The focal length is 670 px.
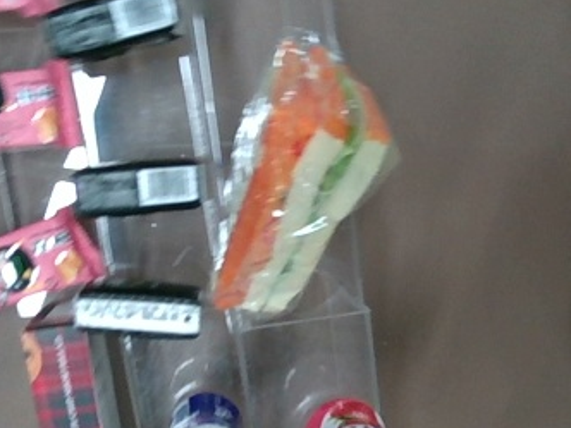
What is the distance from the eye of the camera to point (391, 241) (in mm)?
541

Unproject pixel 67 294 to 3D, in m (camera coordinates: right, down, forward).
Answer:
(-0.165, 0.061, 0.491)

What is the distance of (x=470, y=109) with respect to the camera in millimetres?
538

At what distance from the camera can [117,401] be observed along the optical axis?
50.8 cm

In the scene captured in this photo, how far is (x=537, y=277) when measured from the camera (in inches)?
21.90

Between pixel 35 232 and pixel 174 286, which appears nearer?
pixel 174 286

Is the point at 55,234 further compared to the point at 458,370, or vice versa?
the point at 458,370

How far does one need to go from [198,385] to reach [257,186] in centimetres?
27.5

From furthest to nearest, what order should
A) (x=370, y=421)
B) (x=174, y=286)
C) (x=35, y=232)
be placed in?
(x=35, y=232) → (x=174, y=286) → (x=370, y=421)

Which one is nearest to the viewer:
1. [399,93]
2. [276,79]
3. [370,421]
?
[276,79]

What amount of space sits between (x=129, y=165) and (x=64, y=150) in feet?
0.51

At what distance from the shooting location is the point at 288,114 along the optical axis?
11.16 inches

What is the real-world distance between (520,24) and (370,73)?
12.0cm

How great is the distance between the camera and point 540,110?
1.783ft

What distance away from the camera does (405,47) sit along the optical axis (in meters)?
0.53

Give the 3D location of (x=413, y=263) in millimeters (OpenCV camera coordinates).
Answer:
(103, 41, 545)

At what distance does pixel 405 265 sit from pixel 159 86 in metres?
0.24

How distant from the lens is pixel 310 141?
28.0 cm

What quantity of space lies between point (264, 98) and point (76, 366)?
0.22 metres

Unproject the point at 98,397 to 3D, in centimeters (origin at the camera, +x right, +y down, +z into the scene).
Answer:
(-12.3, 12.1, 42.1)

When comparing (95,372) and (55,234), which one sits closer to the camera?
(95,372)

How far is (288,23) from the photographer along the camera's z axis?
51.8 cm

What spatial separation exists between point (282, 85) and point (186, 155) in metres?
0.22
